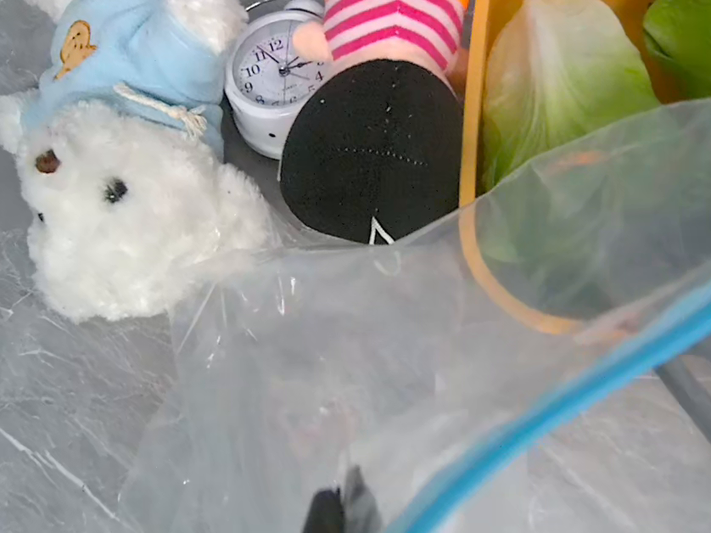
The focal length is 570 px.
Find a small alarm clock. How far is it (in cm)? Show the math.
Location: (275, 76)
Edges: (240, 131), (314, 1)
Size in pixels = √((314 - 240)² + (131 - 1)²) = 150 px
Real size ≈ 10.0 cm
Distance from the camera = focal length × real size / size in pixels = 570 × 10.0 / 150 = 38.0 cm
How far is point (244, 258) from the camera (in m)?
0.328
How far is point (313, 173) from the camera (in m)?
0.302
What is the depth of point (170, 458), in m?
0.335
